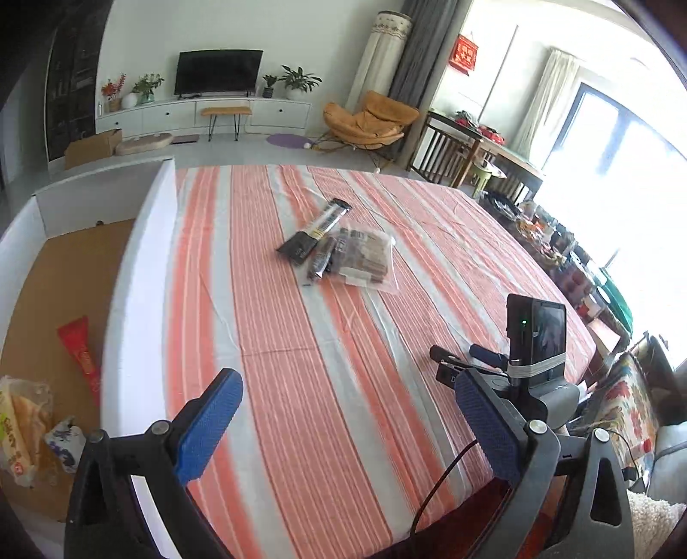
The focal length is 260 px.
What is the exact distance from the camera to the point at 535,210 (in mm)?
1007

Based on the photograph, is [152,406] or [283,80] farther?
[283,80]

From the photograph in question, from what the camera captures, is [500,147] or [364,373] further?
[500,147]

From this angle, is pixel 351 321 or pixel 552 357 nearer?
pixel 552 357

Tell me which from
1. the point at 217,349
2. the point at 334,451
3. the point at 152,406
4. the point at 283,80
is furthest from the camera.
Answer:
the point at 283,80

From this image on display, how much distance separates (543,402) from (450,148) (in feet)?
7.810

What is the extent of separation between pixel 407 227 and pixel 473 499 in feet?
1.514

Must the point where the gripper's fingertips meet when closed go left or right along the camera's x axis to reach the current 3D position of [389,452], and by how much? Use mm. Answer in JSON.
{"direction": "right", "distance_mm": 39}

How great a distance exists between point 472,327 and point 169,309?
1.287 feet

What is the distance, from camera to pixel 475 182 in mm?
1893

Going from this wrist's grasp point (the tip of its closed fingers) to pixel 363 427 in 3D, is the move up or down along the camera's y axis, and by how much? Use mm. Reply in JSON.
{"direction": "down", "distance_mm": 85}

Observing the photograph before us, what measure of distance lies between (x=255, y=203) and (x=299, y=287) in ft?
0.679

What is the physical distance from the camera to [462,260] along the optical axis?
1.563ft

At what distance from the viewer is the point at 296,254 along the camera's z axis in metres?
0.342

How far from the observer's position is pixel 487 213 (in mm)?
738

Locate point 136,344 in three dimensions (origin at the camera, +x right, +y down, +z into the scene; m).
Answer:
(-0.148, 0.034, 0.140)

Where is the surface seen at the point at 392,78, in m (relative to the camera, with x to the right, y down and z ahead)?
(0.472, -2.259, 2.045)

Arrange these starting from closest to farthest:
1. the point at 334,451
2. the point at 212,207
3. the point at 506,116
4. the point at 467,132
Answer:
the point at 334,451 → the point at 212,207 → the point at 467,132 → the point at 506,116

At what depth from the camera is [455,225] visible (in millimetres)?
586

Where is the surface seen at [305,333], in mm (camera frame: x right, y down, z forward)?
(-44, 39, 275)

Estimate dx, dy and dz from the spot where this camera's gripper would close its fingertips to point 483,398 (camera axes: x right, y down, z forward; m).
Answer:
(0.052, 0.004, -0.045)

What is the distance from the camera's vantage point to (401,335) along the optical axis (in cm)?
30.8

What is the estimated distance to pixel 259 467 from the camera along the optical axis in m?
0.172

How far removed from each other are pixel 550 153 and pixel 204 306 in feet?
12.475

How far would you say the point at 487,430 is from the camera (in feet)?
0.257

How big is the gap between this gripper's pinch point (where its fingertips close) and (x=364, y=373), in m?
0.138

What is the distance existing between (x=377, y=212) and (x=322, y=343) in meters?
0.331
